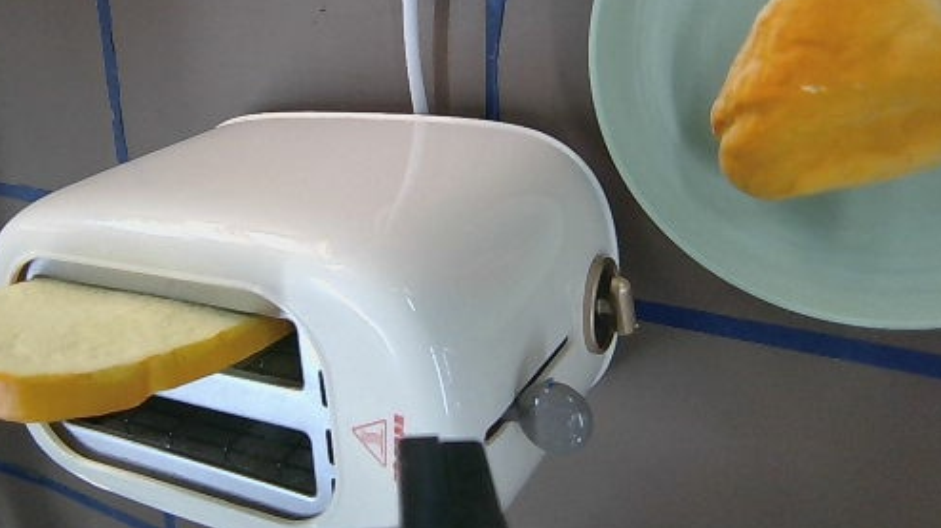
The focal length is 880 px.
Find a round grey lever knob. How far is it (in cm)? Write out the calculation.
Position in the image: (551, 412)
Endpoints: (526, 387), (584, 445)
Apparent span = √((584 - 526)² + (445 - 387)²) = 82 px
Real span ≈ 2.5 cm
Distance from the camera = focal length · real span / apparent span = 880 · 2.5 / 82 = 26.8 cm
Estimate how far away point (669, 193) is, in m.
0.356
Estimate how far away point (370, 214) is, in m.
0.297
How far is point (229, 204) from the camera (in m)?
0.318
